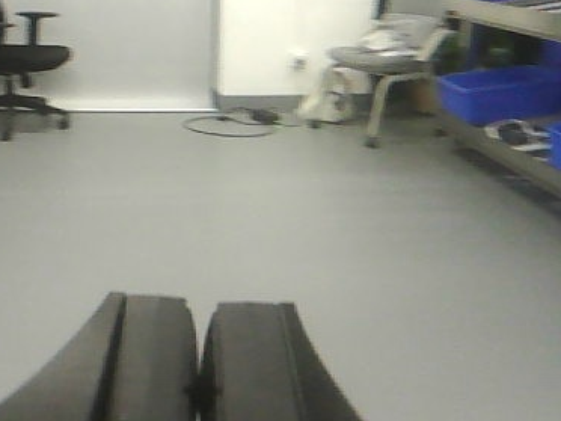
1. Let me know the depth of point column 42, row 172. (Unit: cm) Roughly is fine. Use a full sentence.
From the lens, point column 42, row 172 is about 311 cm away.
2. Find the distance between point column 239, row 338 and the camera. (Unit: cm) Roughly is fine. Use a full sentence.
The range from the camera to point column 239, row 338 is 10 cm.
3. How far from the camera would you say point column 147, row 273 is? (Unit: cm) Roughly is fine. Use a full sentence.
The camera sees point column 147, row 273 at a depth of 228 cm.
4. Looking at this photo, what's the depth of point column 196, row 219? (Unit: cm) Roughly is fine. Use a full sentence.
The range from the camera to point column 196, row 219 is 274 cm.
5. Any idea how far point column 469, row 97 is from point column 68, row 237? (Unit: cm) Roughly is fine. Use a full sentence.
The distance from point column 469, row 97 to point column 68, row 237 is 187 cm.
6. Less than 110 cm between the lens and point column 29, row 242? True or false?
false
